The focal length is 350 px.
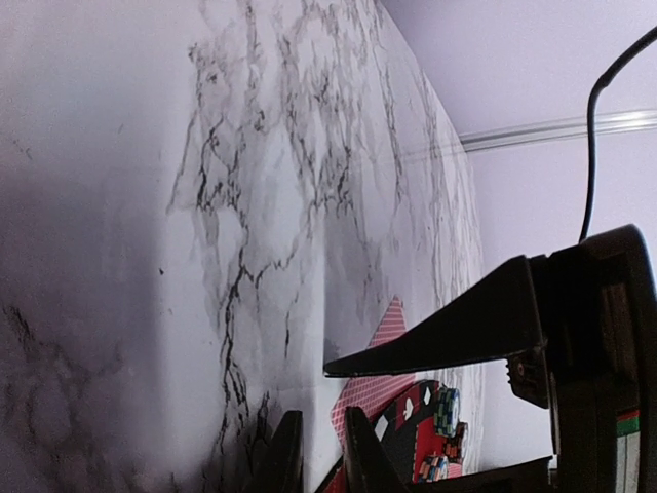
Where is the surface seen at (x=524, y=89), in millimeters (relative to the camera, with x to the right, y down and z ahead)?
(320, -241, 457)

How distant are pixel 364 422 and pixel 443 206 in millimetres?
281

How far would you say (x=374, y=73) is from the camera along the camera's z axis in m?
0.204

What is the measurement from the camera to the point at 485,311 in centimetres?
7.3

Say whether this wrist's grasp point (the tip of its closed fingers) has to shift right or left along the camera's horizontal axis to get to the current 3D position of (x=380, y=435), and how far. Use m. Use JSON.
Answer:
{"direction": "right", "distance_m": 0.027}

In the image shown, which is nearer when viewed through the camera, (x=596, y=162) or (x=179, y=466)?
(x=179, y=466)

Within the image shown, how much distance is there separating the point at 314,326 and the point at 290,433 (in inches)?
1.80

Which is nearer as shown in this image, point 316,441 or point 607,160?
point 316,441

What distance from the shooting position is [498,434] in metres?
0.553

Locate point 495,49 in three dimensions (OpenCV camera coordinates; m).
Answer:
(0.228, -0.251, 0.374)

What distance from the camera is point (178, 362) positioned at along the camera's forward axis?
7.1 cm

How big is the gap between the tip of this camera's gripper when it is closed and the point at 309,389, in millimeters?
19

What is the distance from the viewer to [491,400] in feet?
1.884

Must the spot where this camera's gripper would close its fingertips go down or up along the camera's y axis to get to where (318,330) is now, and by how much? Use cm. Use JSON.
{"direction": "up", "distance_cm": 2.2}

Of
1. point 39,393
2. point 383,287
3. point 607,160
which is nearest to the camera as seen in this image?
point 39,393

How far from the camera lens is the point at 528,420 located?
20.91 inches

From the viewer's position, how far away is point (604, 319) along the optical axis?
6.2 cm

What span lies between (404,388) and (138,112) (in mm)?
190

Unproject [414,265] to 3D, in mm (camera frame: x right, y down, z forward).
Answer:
(61, 14, 222)

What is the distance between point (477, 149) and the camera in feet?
2.149

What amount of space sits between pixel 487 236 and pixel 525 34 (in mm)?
390

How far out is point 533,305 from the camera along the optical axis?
2.55 inches

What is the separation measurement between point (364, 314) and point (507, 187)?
597mm

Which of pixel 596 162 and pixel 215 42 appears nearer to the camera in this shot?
pixel 215 42

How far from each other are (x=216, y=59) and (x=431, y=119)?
0.966ft

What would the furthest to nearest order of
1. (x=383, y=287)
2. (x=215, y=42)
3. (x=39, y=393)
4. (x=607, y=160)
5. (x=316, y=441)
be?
(x=607, y=160), (x=383, y=287), (x=316, y=441), (x=215, y=42), (x=39, y=393)

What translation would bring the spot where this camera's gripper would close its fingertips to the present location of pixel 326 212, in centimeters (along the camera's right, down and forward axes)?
(0.2, -6.4, 4.0)
